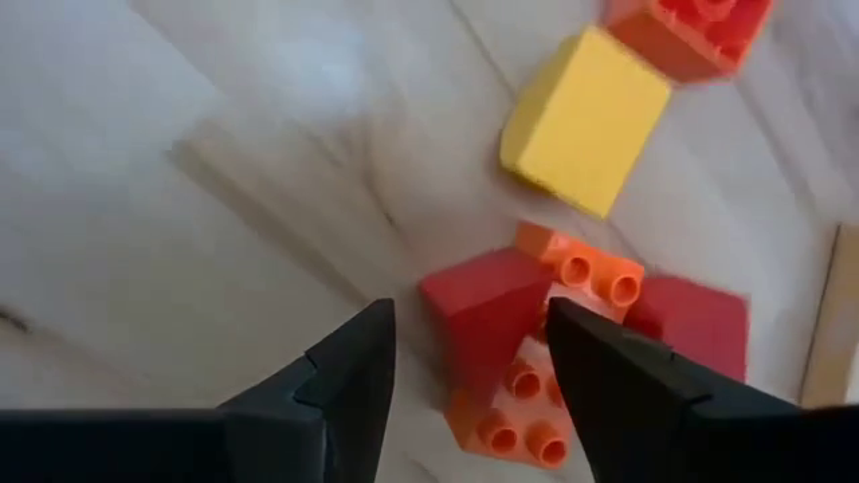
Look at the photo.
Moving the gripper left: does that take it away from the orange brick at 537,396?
Yes.
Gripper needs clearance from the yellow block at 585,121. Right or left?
Left.
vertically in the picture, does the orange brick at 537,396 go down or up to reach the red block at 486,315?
Up.
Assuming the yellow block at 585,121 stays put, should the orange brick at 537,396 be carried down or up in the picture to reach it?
Up.
